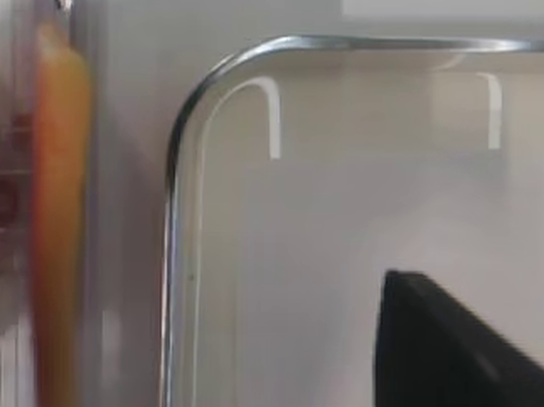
Measured only along the gripper's pointing direction, how far away from the fingertips is the tray @ 541,175, in centimeters?
~10.3 centimeters
Compared with the jaws, is the tray @ 541,175 on the left or the right?
right
